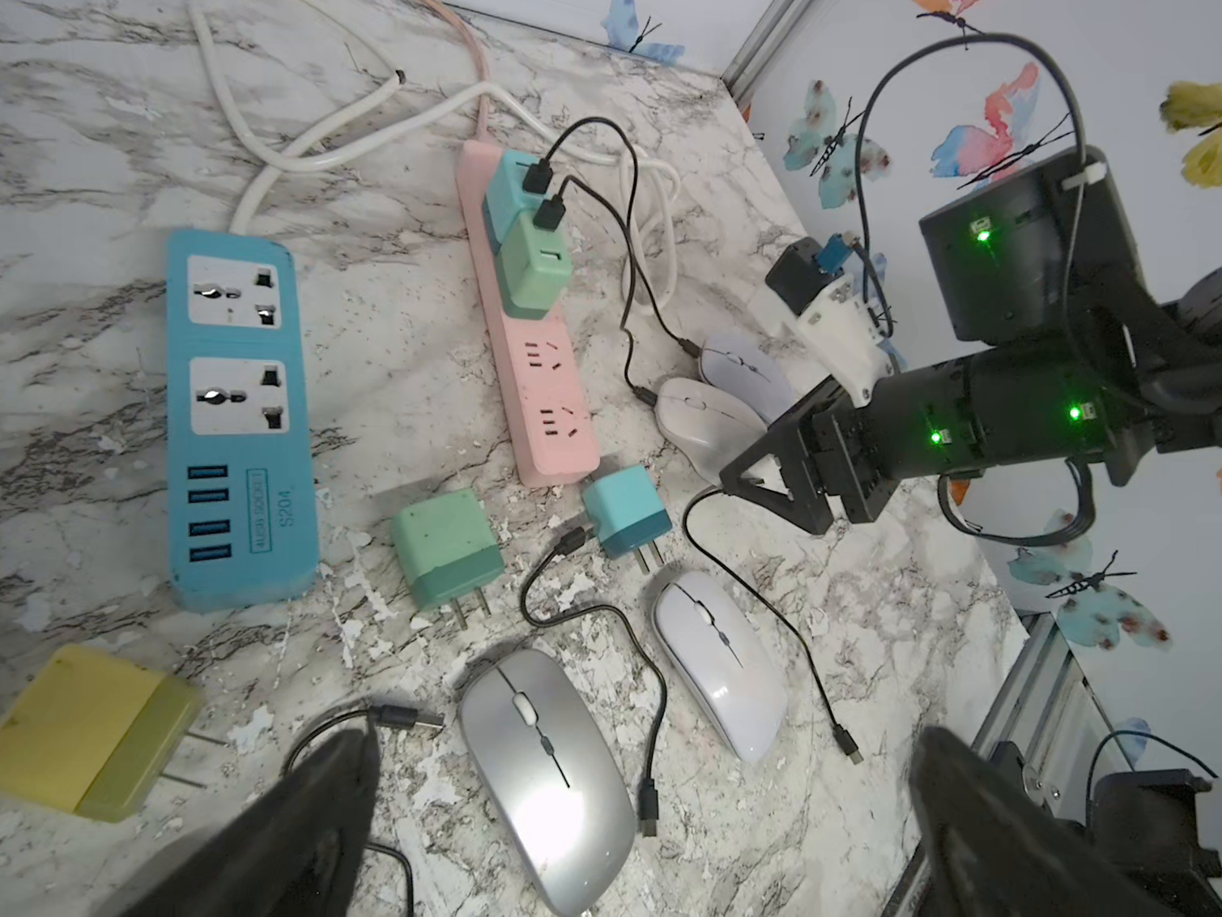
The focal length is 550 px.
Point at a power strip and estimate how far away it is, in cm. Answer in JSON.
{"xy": [240, 449], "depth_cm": 22.6}
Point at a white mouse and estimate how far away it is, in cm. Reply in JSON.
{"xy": [709, 422], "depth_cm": 40.2}
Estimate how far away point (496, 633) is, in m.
0.284
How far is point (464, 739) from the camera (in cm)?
24.7
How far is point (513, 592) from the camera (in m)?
0.298
